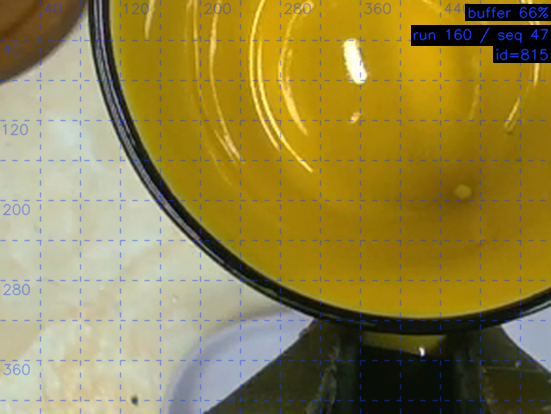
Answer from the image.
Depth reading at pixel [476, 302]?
4.0 in
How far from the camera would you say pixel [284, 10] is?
5.2 in
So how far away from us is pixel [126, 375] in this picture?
10.6 in
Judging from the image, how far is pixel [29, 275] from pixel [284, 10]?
7.2 in
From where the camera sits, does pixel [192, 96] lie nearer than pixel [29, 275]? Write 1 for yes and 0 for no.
1
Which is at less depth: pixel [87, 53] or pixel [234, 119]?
pixel [234, 119]
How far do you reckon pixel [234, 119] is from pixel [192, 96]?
0.4 in
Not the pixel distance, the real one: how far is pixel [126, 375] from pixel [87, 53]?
4.6 in
